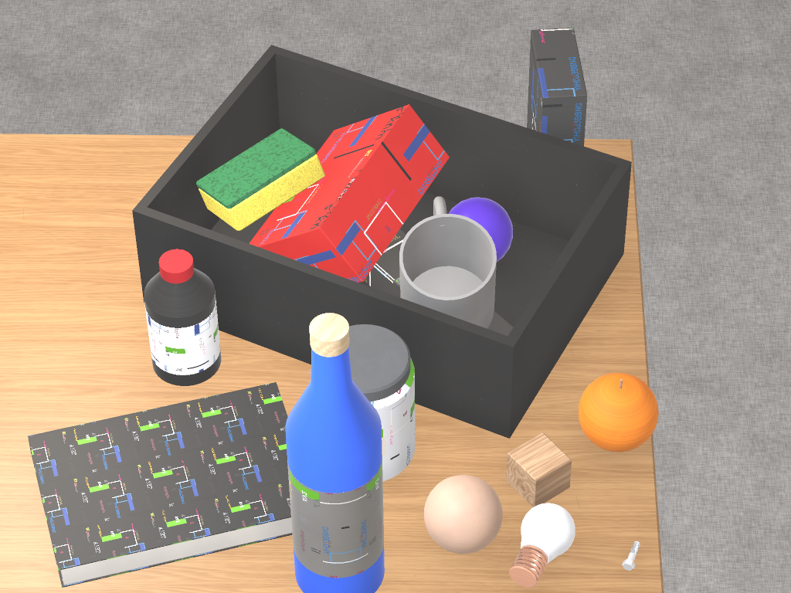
### is the bolt at x=631, y=557 closer than 3.7m to the camera
Write 1 for yes and 0 for no.
1

### Which of the surface at x=66, y=28 and the bottle at x=182, y=321 is the camera farther from?
surface at x=66, y=28

### Could you estimate how far the sponge at x=260, y=179 is from the camera, in meters? A rough figure will do.
2.1

### Estimate the camera's range to the mug at x=449, y=266. (in meters) A rough figure will do.
2.1

